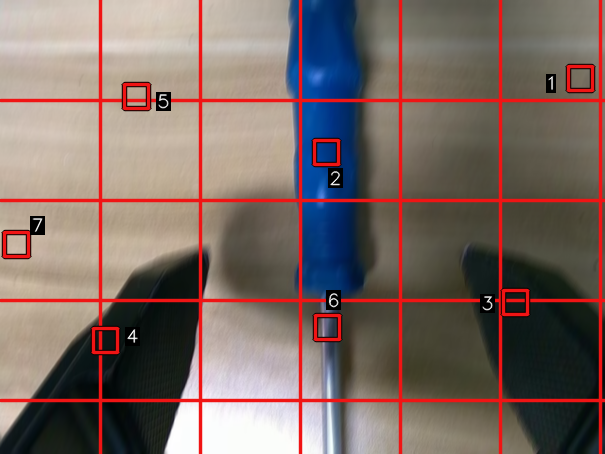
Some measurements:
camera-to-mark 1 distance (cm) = 11.0
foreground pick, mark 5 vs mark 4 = mark 4
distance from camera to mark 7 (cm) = 12.3
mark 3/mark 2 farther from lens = mark 2
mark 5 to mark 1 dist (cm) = 14.1
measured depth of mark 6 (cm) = 10.3
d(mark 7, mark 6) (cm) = 10.7
